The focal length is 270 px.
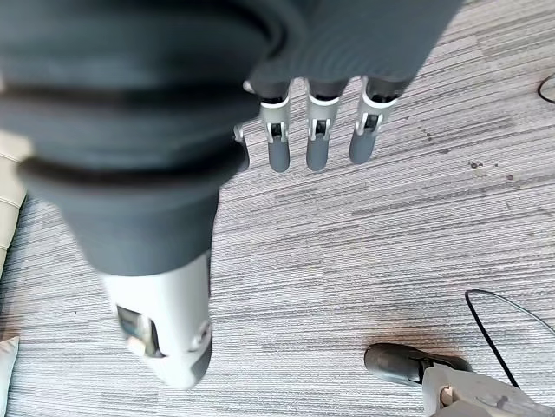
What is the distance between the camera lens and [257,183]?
786 mm

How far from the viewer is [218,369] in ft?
2.250

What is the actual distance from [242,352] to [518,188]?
2.271 feet

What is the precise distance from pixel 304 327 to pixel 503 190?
50.1 centimetres

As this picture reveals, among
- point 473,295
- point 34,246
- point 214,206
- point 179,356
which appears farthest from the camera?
point 34,246

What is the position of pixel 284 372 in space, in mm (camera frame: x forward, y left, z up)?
(624, -46, -342)

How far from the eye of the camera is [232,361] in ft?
2.218

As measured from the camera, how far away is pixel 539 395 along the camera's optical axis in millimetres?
445

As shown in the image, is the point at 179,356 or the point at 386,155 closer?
the point at 179,356

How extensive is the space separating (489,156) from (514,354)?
1.269 ft

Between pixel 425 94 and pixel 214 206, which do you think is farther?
pixel 425 94

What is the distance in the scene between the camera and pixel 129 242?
63 mm

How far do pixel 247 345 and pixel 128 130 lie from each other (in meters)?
0.700

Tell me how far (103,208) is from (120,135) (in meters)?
0.016

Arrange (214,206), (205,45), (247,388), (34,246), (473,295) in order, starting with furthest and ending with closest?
1. (34,246)
2. (247,388)
3. (473,295)
4. (214,206)
5. (205,45)

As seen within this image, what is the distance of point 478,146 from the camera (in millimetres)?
591

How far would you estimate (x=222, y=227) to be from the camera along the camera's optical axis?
0.790 meters

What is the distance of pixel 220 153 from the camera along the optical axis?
0.062 meters

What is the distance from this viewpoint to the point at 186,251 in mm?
70

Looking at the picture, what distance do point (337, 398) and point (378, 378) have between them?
0.314 feet

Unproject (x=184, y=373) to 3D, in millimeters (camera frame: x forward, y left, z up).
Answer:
(95, 28, -53)

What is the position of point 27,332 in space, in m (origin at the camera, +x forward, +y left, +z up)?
(1.006, 0.881, -0.409)

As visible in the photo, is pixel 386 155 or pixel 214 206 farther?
pixel 386 155
